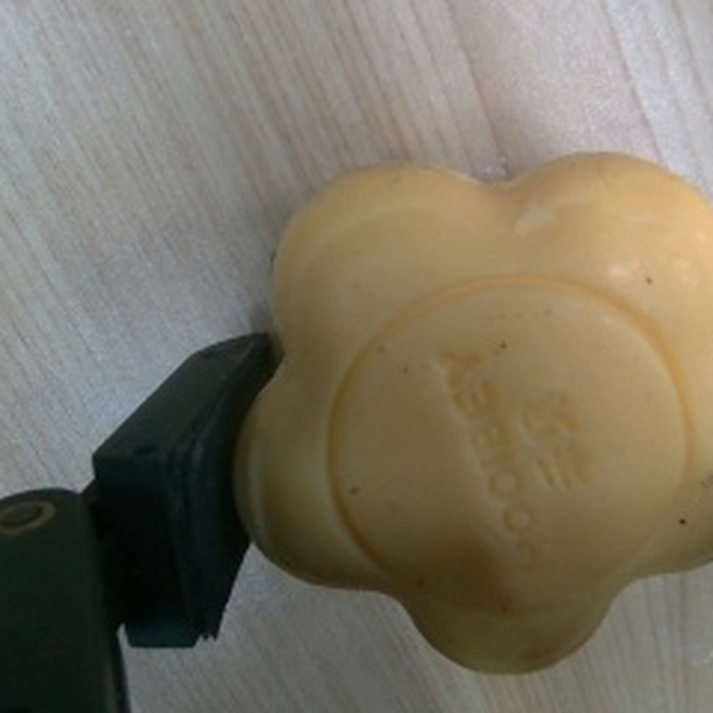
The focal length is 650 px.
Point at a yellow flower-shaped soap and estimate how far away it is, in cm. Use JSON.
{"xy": [509, 447], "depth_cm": 5.6}
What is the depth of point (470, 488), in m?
0.057
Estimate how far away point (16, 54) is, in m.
0.086
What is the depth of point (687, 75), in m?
0.089
